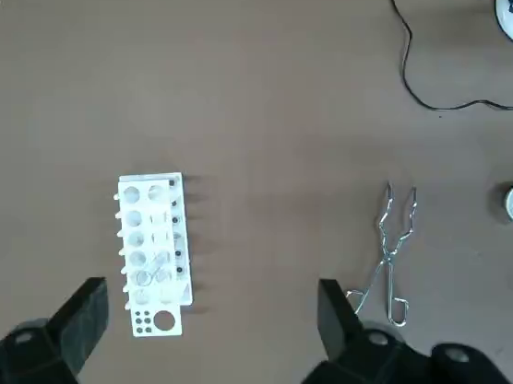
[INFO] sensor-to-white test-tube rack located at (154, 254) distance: 49 centimetres
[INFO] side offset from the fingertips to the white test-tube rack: left 11 centimetres
